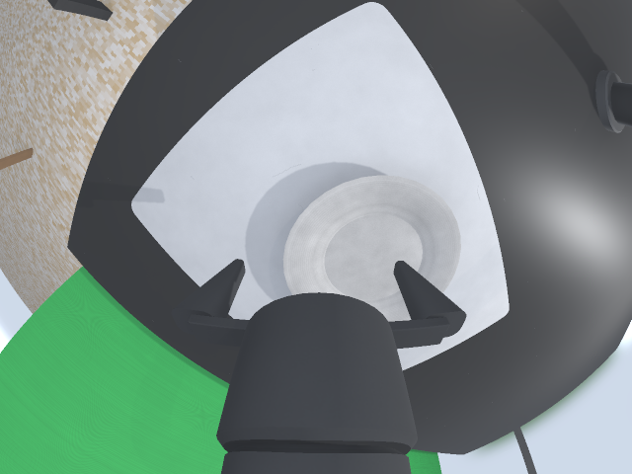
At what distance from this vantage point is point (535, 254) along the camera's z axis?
234 millimetres

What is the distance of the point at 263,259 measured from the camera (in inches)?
9.59

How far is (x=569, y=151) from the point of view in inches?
6.67

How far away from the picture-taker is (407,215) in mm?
211

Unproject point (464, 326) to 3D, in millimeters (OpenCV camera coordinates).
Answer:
(211, 127, 288)

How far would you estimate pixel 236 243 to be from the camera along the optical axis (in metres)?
0.24

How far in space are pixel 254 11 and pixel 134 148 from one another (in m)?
0.17

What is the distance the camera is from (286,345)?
6.5 centimetres

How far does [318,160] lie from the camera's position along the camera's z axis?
0.20m

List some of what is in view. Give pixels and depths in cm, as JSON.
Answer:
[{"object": "plate", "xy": [370, 241], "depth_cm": 22.7}]

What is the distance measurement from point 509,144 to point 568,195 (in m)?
0.14

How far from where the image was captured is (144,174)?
8.03 inches

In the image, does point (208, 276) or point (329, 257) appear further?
point (208, 276)

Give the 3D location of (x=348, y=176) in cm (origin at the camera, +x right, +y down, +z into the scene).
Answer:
(2.7, -5.2, 20.4)

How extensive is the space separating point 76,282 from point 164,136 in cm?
45.3

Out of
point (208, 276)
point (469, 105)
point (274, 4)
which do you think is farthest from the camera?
point (208, 276)

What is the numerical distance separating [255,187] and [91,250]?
0.928 ft

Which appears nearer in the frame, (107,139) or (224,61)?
(224,61)
